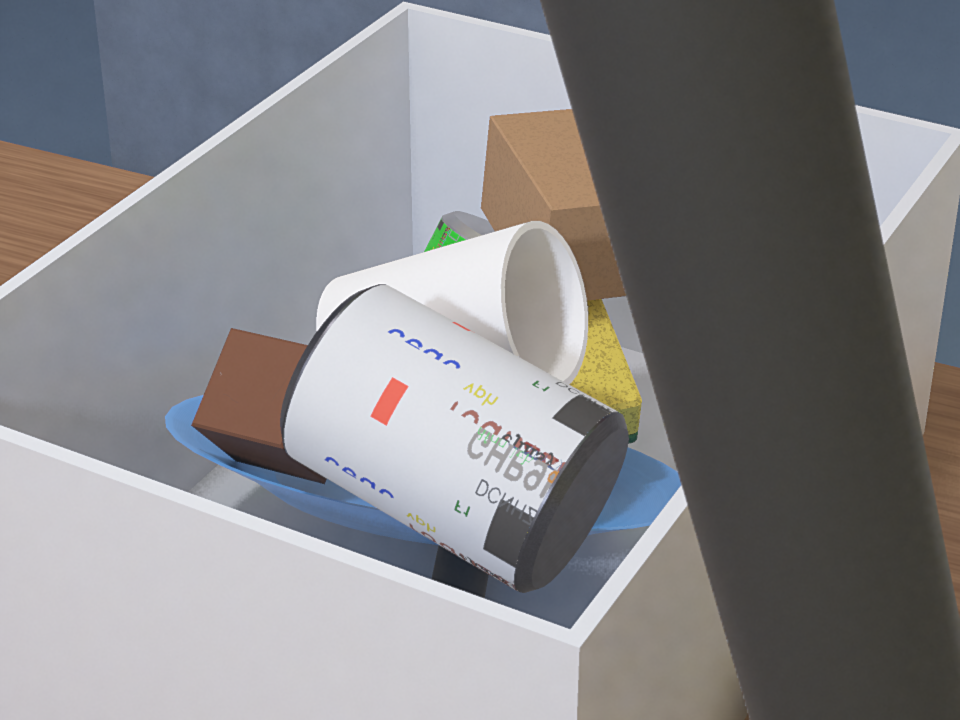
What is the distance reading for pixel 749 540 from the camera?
443mm

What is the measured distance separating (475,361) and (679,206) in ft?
1.109

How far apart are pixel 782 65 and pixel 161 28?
211.8 cm

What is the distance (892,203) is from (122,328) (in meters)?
0.363

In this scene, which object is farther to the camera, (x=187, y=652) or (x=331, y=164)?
(x=331, y=164)

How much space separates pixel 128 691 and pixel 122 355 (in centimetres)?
18.2

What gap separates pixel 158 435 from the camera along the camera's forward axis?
94.3cm

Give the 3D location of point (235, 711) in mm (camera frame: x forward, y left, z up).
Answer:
(745, 89, -128)

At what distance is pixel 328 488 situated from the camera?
86.5 cm

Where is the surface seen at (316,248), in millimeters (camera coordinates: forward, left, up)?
(1027, 82, 56)

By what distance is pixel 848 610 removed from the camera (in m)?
0.448

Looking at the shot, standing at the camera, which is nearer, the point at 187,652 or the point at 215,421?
the point at 187,652

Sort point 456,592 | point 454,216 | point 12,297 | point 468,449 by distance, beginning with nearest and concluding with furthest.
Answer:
1. point 456,592
2. point 468,449
3. point 12,297
4. point 454,216

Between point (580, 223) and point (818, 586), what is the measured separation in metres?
0.449

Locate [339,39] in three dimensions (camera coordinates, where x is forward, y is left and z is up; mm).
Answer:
(2321, 160, 365)

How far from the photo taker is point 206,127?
2.471 m

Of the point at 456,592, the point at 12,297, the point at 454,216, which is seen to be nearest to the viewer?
the point at 456,592

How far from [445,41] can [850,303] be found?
65.6 centimetres

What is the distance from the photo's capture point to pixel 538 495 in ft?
2.299

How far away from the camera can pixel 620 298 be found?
1.070 metres

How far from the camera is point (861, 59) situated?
3.228 m

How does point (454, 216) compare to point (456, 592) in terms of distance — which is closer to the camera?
point (456, 592)

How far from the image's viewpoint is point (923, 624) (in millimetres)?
461
